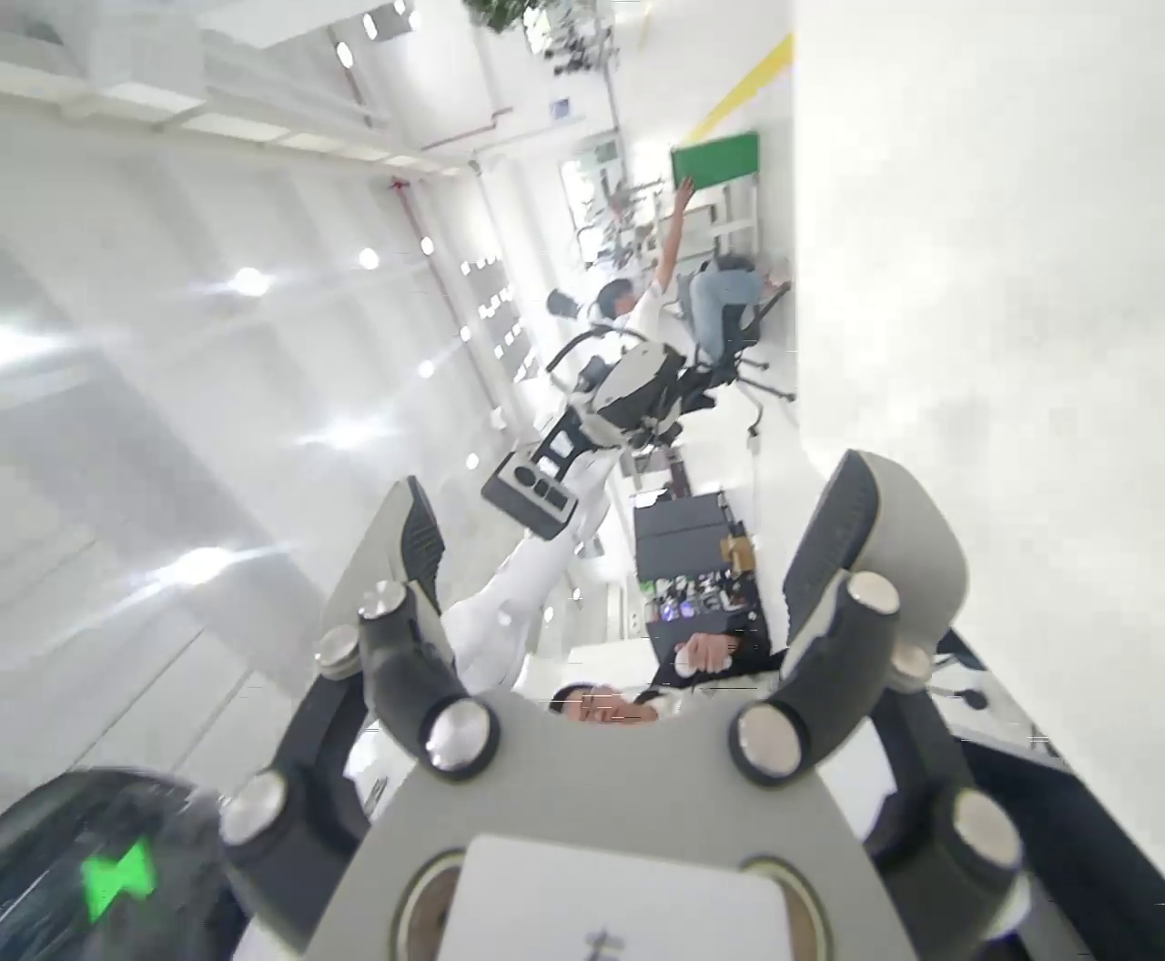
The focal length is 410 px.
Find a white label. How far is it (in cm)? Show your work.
Position in the image: (528, 899)
Edges: (455, 898), (783, 898)
Size in the image = 783 − 455 = 328 px
Real size ≈ 3.7 cm
Depth = focal length × real size / size in the image = 410 × 3.7 / 328 = 4.6 cm
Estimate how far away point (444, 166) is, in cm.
565.7
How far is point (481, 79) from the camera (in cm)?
524.3
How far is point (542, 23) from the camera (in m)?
4.902
